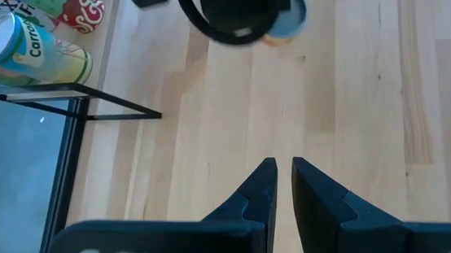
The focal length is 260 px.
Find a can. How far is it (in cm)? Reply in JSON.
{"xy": [32, 54], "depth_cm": 31.9}
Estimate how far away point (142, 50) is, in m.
0.565
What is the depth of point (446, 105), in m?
0.361
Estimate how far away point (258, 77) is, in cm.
46.2
